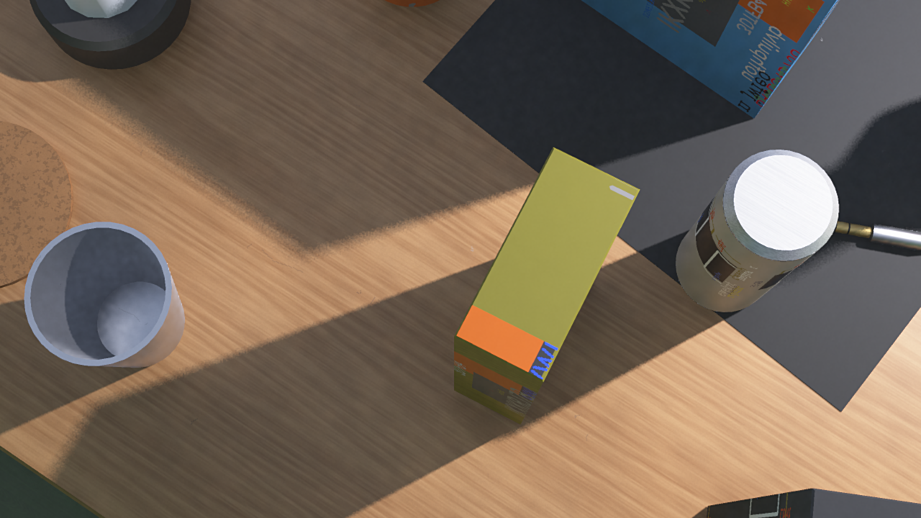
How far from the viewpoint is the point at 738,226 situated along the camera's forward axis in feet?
1.85

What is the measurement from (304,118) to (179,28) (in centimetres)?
9.0

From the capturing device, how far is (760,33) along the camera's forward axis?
63.0cm

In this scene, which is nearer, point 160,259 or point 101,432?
point 160,259

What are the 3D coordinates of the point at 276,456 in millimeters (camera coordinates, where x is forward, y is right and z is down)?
(672, -100, 107)

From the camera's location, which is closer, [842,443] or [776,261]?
[776,261]

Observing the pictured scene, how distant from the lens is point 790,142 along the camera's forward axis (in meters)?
0.71

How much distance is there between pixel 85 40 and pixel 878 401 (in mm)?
480

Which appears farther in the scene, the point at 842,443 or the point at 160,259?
the point at 842,443

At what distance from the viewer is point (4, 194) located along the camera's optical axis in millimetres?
701

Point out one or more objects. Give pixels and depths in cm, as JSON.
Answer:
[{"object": "cup", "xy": [104, 298], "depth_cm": 68.6}, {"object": "plug", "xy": [883, 234], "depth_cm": 69.1}]

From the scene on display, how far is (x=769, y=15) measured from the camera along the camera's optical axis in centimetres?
61.0

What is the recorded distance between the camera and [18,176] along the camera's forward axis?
703 mm

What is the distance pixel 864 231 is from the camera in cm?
69.3

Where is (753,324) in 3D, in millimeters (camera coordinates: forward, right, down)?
(689, 163, 37)

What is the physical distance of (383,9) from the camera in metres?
0.73

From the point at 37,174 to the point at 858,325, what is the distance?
18.45 inches

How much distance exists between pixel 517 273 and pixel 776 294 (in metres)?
0.24
